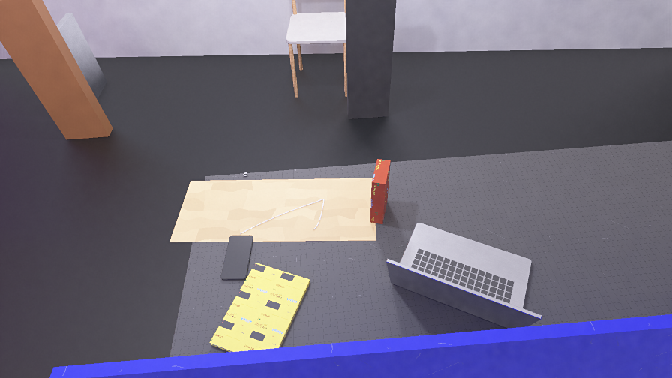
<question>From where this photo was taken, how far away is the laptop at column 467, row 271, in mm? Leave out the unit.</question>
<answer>1131</answer>
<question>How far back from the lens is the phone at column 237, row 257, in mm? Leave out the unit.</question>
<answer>1195</answer>
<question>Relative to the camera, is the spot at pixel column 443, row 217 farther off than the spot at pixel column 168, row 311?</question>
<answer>no</answer>
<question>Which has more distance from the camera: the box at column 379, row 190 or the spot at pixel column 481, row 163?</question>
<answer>spot at pixel column 481, row 163</answer>
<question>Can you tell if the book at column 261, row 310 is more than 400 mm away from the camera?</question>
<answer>yes</answer>
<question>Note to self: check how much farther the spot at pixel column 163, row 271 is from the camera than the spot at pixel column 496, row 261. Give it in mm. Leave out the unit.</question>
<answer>1001</answer>
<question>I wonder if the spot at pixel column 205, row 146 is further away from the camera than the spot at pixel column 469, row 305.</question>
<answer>yes</answer>
